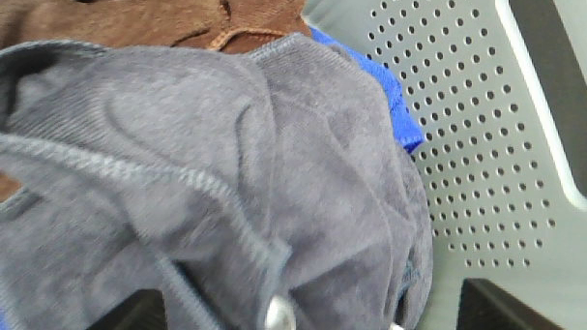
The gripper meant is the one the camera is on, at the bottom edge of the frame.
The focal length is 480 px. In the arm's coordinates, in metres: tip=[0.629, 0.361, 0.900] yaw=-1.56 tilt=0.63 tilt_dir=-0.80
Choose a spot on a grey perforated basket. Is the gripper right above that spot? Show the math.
Grey perforated basket: pixel (514, 161)
Going straight down, the gripper lands at: (254, 297)
Gap right in the image ~ 0.160 m
Gap up in the image ~ 0.057 m
Image right, in the arm's axes = (cos(yaw), sin(yaw)) = (cos(-1.56), sin(-1.56)) = (0.011, -1.000)
Image up, in the arm's axes = (-sin(yaw), cos(yaw)) = (1.000, 0.011)
Move = gap right * image right + gap up * image up = 0.160 * (0.011, -1.000) + 0.057 * (1.000, 0.011) = (0.059, -0.159) m
New position = tip + move = (0.629, 0.361) + (0.059, -0.159) = (0.688, 0.202) m
Length of the move = sqrt(0.059**2 + (-0.159)**2) = 0.170 m
Lined up (within 0.02 m)? 0.170 >= 0.02, so no
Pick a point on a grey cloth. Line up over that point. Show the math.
Grey cloth: pixel (222, 182)
Going straight down, the gripper lands at: (254, 297)
Gap right in the image ~ -0.002 m
Gap up in the image ~ 0.038 m
Image right, in the arm's axes = (cos(yaw), sin(yaw)) = (cos(-1.56), sin(-1.56)) = (0.011, -1.000)
Image up, in the arm's axes = (-sin(yaw), cos(yaw)) = (1.000, 0.011)
Move = gap right * image right + gap up * image up = -0.002 * (0.011, -1.000) + 0.038 * (1.000, 0.011) = (0.038, 0.002) m
New position = tip + move = (0.629, 0.361) + (0.038, 0.002) = (0.667, 0.363) m
Length of the move = sqrt(0.038**2 + 0.002**2) = 0.038 m
Lined up before the move (within 0.02 m)? 0.038 >= 0.02, so no
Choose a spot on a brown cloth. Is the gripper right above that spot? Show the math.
Brown cloth: pixel (230, 17)
Going straight down, the gripper lands at: (254, 297)
Gap right in the image ~ 0.015 m (as if seen from straight overhead; perspective puts the point's pixel left of the landing spot)
Gap up in the image ~ 0.120 m
Image right, in the arm's axes = (cos(yaw), sin(yaw)) = (cos(-1.56), sin(-1.56)) = (0.011, -1.000)
Image up, in the arm's axes = (-sin(yaw), cos(yaw)) = (1.000, 0.011)
Move = gap right * image right + gap up * image up = 0.015 * (0.011, -1.000) + 0.120 * (1.000, 0.011) = (0.120, -0.014) m
New position = tip + move = (0.629, 0.361) + (0.120, -0.014) = (0.749, 0.347) m
Length of the move = sqrt(0.120**2 + (-0.014)**2) = 0.121 m
Lined up (within 0.02 m)? 0.121 >= 0.02, so no
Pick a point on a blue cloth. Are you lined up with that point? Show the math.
Blue cloth: pixel (407, 132)
Going straight down, the gripper lands at: (254, 297)
Gap right in the image ~ 0.134 m
Gap up in the image ~ 0.080 m
Image right, in the arm's axes = (cos(yaw), sin(yaw)) = (cos(-1.56), sin(-1.56)) = (0.011, -1.000)
Image up, in the arm's axes = (-sin(yaw), cos(yaw)) = (1.000, 0.011)
Move = gap right * image right + gap up * image up = 0.134 * (0.011, -1.000) + 0.080 * (1.000, 0.011) = (0.081, -0.133) m
New position = tip + move = (0.629, 0.361) + (0.081, -0.133) = (0.710, 0.228) m
Length of the move = sqrt(0.081**2 + (-0.133)**2) = 0.156 m
Lined up (within 0.02 m)? 0.156 >= 0.02, so no
